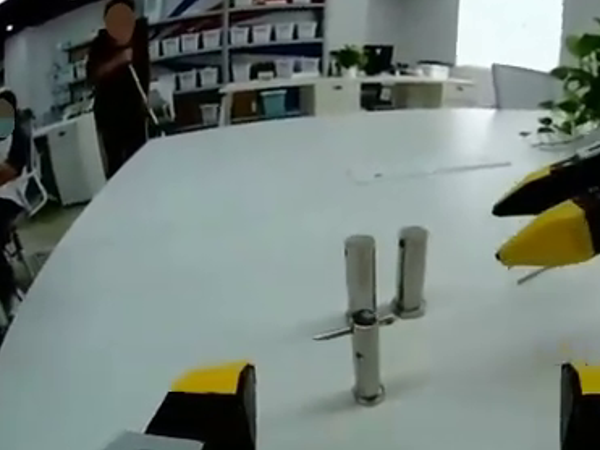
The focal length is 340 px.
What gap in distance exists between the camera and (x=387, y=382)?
18.5cm

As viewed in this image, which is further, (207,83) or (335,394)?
(207,83)

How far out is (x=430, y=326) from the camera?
22.1 cm

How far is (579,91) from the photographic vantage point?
0.59 meters

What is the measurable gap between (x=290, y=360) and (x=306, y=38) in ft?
17.39

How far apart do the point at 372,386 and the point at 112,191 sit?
573mm

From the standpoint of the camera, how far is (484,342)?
196mm

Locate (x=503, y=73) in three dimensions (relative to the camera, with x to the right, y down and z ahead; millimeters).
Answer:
(822, -657, 1161)

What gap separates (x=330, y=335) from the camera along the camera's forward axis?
21.9 centimetres

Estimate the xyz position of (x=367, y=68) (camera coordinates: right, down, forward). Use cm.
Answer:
(66.5, -170.9, 343.7)

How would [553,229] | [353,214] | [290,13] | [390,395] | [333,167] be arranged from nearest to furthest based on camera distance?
[553,229] < [390,395] < [353,214] < [333,167] < [290,13]

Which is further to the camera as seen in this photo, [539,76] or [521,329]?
[539,76]

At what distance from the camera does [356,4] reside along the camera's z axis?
4.67 meters

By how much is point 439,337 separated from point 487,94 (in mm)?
3901

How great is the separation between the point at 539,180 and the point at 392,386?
0.15 m

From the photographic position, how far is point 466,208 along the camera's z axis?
37.9 centimetres

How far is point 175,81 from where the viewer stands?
15.307 feet

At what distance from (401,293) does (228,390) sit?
0.16 m

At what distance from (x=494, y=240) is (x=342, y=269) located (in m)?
0.16

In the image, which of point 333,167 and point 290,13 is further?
point 290,13

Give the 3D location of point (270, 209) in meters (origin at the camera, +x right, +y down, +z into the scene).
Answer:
(-0.036, -0.019, 0.424)

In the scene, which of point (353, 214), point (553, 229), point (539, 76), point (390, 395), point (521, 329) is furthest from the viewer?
point (539, 76)

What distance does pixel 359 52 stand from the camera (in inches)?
122.14
